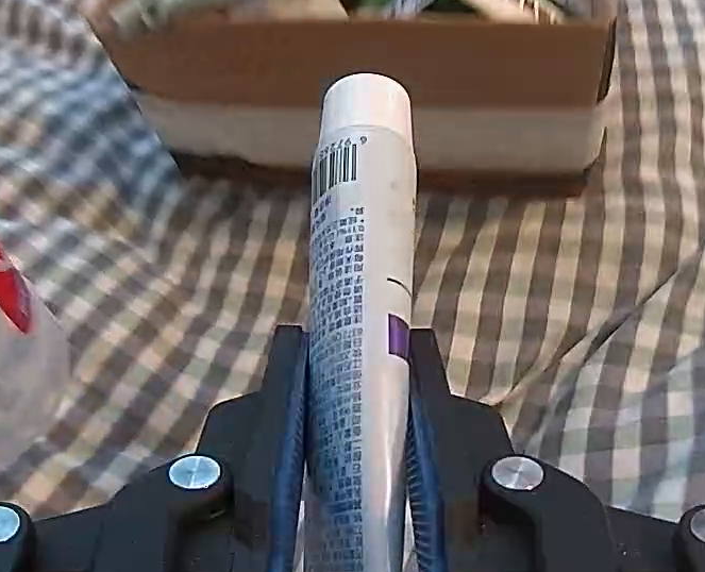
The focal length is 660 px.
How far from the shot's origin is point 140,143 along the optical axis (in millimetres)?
347

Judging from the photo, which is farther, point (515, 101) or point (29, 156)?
point (29, 156)

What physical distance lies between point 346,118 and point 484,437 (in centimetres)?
6.7

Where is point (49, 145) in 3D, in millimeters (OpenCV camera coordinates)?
(-158, -68, 309)

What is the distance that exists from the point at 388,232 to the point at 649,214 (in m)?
0.202

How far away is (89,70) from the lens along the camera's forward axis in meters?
0.360

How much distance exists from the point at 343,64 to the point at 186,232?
127 mm

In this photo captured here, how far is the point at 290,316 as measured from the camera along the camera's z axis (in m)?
0.284

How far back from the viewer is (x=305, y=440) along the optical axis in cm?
10.5

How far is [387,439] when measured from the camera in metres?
0.098

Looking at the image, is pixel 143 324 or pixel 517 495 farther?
pixel 143 324

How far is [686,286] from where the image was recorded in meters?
0.244

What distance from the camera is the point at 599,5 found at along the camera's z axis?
22.9cm

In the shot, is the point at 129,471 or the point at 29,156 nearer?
the point at 129,471

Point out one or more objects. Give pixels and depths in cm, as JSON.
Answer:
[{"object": "cardboard box", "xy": [224, 68], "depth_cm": 25.2}, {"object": "white printed tube", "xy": [359, 313], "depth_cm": 10.6}]

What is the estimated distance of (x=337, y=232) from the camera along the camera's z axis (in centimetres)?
11.3

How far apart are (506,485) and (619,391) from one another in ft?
0.550

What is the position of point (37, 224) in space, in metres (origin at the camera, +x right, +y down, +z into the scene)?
(-0.149, -0.025, 0.286)
